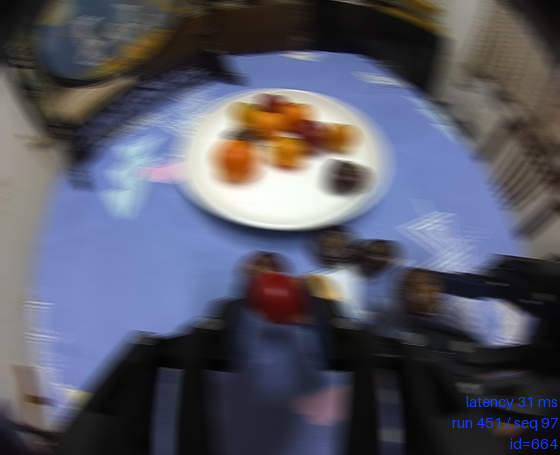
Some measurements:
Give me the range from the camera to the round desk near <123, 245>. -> 21.5 centimeters
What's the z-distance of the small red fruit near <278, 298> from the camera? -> 10.1 centimeters
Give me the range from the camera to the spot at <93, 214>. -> 23.8 centimeters
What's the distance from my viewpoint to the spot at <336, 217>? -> 18.8 centimeters
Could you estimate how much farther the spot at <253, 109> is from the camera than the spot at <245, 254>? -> 5.5 centimeters
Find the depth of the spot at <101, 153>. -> 29.9 centimeters
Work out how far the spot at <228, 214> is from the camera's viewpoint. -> 18.8 centimeters
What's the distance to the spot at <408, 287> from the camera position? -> 11.9 centimeters
